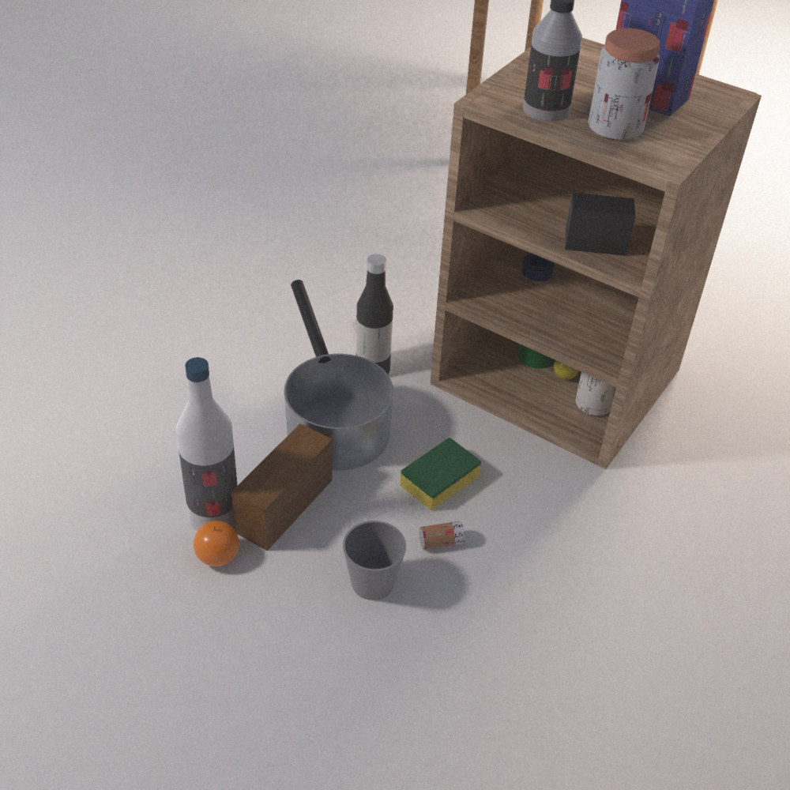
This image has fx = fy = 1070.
the block at (282, 487) depth (from camera) ... 152 cm
the spot at pixel (190, 478) depth (from camera) ... 149 cm
the spot at pixel (105, 789) depth (from camera) ... 129 cm
the pot at (339, 397) depth (from camera) ... 179 cm
the spot at pixel (436, 684) depth (from camera) ... 141 cm
